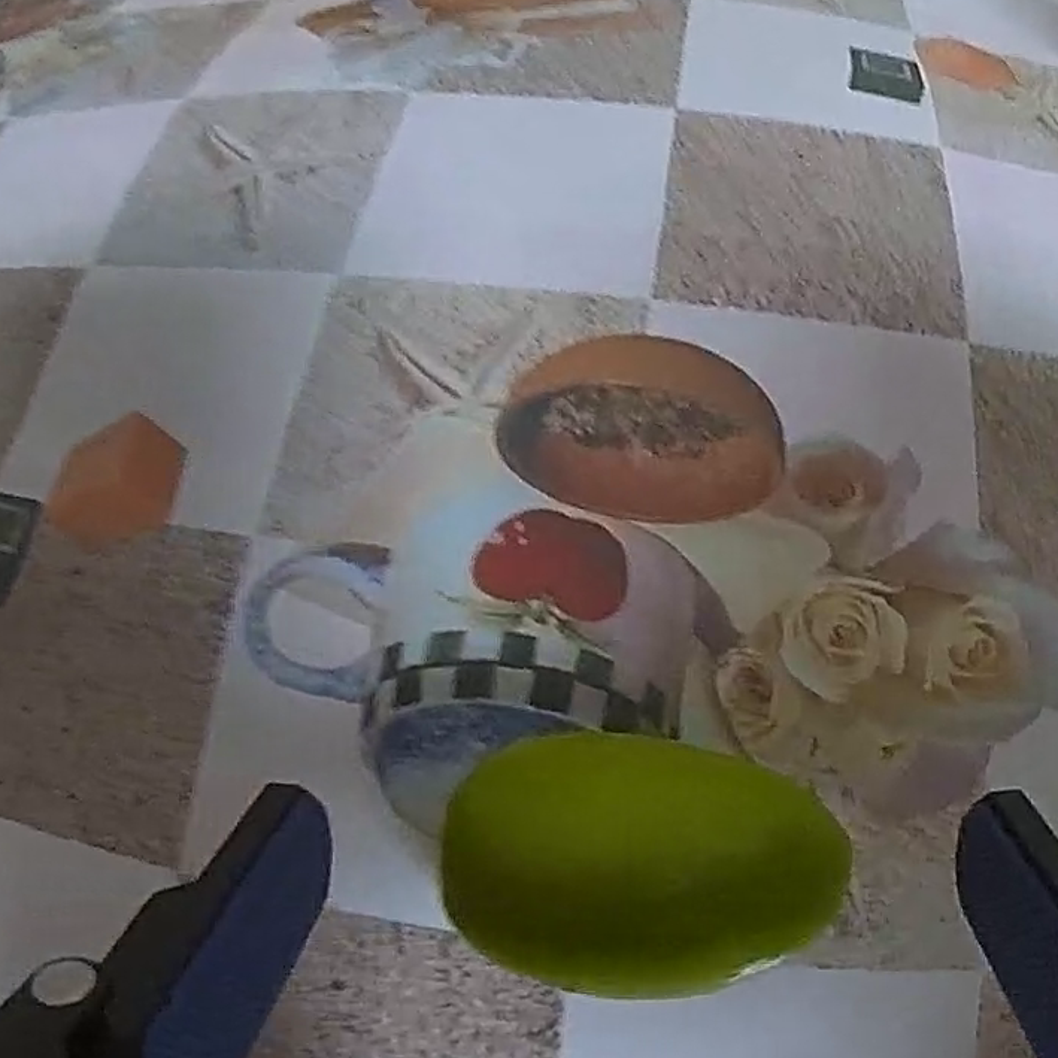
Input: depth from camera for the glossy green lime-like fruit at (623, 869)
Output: 10.8cm
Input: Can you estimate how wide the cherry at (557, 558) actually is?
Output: 1.6cm
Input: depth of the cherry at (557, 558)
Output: 15.9cm
